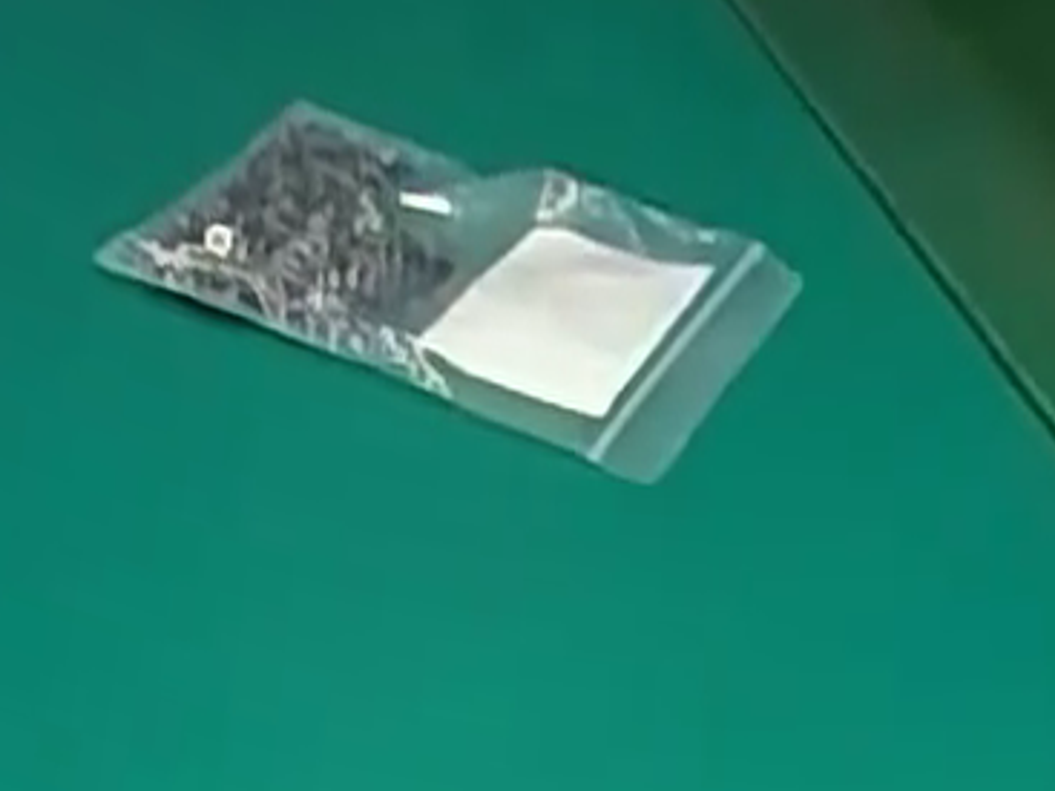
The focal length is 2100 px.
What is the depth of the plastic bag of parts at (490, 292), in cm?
52.0
